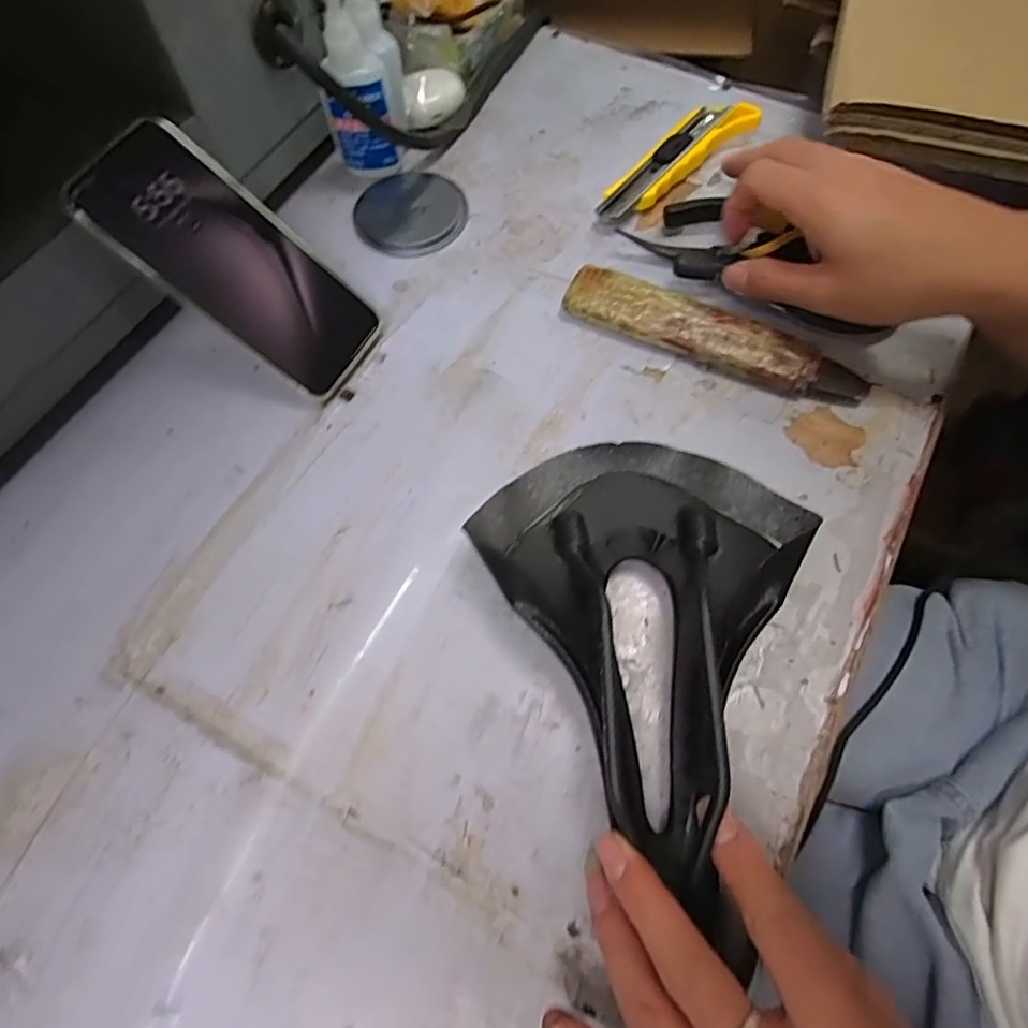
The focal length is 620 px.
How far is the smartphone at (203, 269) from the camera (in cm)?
35.8
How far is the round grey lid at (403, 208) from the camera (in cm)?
45.3
